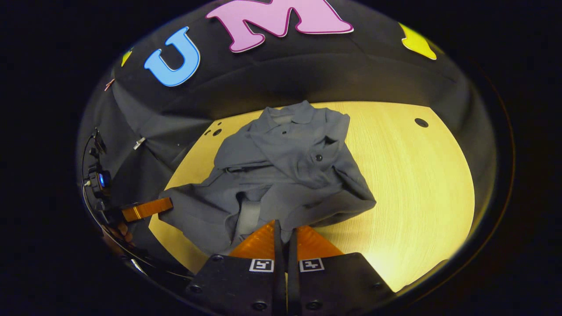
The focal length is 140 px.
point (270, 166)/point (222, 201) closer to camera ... point (222, 201)
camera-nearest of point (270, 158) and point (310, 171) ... point (310, 171)
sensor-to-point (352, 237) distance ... 19.0 centimeters
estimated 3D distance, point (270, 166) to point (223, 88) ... 41.6 centimeters
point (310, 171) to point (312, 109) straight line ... 32.2 centimeters
